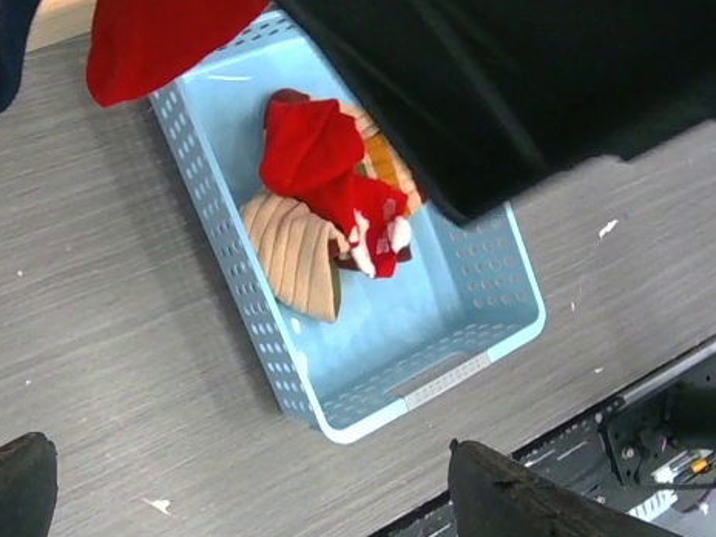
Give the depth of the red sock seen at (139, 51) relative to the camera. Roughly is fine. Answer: 0.21m
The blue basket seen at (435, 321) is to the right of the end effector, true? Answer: Yep
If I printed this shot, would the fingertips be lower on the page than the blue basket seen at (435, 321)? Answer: Yep
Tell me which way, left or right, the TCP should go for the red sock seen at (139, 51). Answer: Left
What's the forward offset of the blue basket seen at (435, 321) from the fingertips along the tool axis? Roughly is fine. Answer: 0.31m
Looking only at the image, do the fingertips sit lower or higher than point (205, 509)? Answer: Higher
